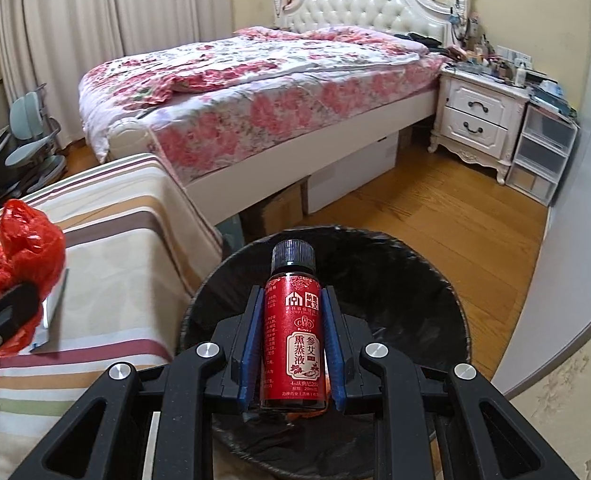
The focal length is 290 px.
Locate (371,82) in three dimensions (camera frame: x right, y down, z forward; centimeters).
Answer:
(29.5, -60.1, 97.5)

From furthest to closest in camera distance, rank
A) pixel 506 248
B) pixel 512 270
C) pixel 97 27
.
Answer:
pixel 97 27 > pixel 506 248 > pixel 512 270

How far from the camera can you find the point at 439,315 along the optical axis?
26.8 centimetres

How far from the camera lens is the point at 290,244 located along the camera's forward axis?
0.127 m

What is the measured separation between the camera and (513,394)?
41.4 cm

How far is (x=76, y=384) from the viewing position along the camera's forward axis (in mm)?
137

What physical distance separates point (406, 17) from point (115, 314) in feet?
7.350

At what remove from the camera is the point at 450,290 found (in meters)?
0.261

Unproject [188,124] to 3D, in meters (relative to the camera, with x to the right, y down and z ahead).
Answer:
(-0.255, -0.272, 0.619)

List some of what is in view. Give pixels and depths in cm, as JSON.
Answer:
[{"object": "wooden floor", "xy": [458, 226], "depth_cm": 113.7}, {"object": "red bottle", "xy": [294, 335], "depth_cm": 9.8}, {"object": "bin", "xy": [444, 297], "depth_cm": 26.7}, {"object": "worktop", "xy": [123, 259], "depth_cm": 22.4}]

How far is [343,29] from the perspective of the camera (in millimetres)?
1501

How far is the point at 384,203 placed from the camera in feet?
4.199

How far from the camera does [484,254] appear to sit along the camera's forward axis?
1.007m

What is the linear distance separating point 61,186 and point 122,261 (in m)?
0.255

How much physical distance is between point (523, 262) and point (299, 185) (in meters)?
1.001

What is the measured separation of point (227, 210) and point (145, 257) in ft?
2.132

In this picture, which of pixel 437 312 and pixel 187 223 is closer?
pixel 437 312

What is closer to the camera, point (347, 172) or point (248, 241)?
point (248, 241)
